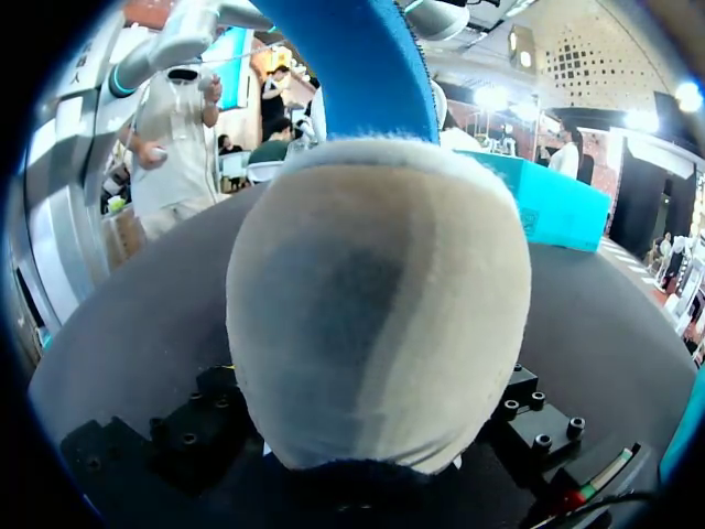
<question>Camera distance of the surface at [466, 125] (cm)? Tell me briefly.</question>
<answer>That's 403 centimetres.</answer>
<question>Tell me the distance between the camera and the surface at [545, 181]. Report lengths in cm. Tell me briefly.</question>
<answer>The surface at [545, 181] sits about 28 centimetres away.</answer>
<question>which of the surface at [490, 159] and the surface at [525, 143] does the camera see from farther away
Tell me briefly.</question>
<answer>Looks like the surface at [525, 143].</answer>
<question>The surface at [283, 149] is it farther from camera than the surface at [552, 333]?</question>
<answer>yes</answer>
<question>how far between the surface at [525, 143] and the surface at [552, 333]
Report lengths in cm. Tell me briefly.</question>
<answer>~549 centimetres</answer>
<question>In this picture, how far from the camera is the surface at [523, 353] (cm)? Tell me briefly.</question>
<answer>About 14 centimetres.</answer>
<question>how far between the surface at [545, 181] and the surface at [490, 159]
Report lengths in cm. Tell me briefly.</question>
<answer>Close to 13 centimetres.</answer>
